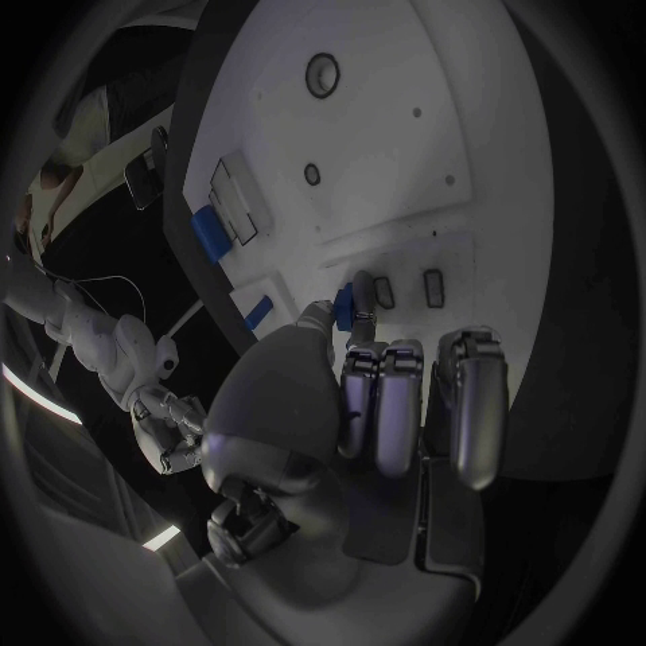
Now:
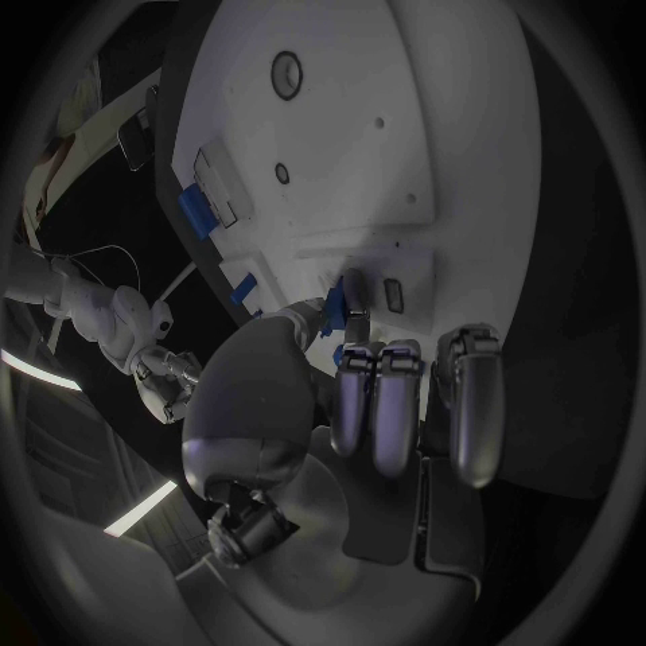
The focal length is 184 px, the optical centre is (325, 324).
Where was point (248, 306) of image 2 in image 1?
[260, 334]
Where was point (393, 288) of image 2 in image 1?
[433, 281]
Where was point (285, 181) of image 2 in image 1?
[316, 181]
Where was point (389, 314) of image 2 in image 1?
[428, 311]
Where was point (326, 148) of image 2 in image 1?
[363, 141]
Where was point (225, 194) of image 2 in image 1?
[245, 205]
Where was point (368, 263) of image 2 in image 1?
[406, 257]
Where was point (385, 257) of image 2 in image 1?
[425, 247]
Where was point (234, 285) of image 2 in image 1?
[246, 313]
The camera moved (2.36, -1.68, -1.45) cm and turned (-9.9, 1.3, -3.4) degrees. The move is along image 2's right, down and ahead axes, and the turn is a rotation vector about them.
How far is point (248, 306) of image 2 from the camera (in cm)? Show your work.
Same point in image 1: (260, 334)
Lens distortion: small
Without the rotation = (260, 334) rotated by (9.9, -1.3, 3.4) degrees = (255, 298)
Parallax in y = 298 - 306 = -8 px, too small to triangulate
Estimated depth: about 33.3 cm
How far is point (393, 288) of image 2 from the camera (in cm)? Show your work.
Same point in image 1: (433, 281)
Lens distortion: too large to triangulate
Estimated depth: about 11.6 cm
